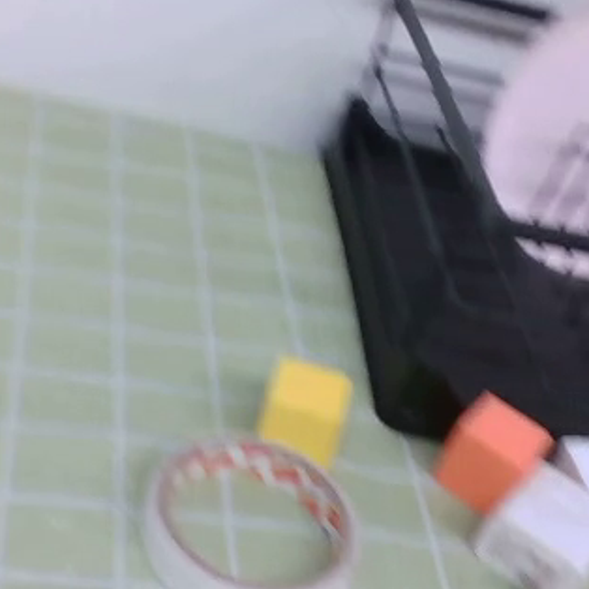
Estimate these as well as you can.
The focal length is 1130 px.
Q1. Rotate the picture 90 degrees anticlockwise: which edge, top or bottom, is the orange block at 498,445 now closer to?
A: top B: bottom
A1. A

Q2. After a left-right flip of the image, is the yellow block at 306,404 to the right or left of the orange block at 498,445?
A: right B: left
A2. A

